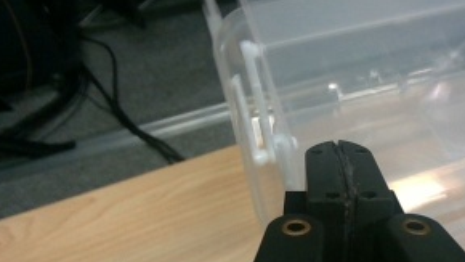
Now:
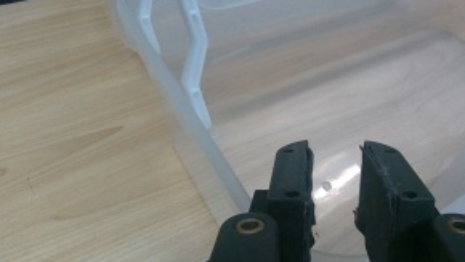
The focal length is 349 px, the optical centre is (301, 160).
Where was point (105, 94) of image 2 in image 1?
out of view
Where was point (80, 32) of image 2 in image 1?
[232, 207]
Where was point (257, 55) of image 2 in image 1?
hidden
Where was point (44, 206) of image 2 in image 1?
out of view
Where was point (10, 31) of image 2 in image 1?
[175, 202]
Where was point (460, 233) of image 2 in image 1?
on the gripper
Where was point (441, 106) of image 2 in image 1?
out of view
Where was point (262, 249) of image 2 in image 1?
on the gripper
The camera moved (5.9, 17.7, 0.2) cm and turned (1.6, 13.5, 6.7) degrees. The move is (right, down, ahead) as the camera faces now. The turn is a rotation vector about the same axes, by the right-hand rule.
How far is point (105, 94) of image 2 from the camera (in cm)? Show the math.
Match in image 1: out of view, so can't triangulate
Depth by eye ≈ 26.3 cm
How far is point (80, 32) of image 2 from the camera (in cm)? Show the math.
Match in image 1: (232, 207)
Lens distortion: small
With the camera's turn undone = (232, 207) rotated by (-1.6, -13.5, -6.7) degrees = (148, 235)
Disparity in y = 235 - 32 = 203 px
Pixels from centre = 235 - 160 = 75 px
Depth = (focal length * move down - pixels from centre * move ahead) / disparity = (349 * 17.7 - 75 * 0.2) / 203 = (6177.3 - 15) / 203 = 6162.3 / 203 = 30.4 cm
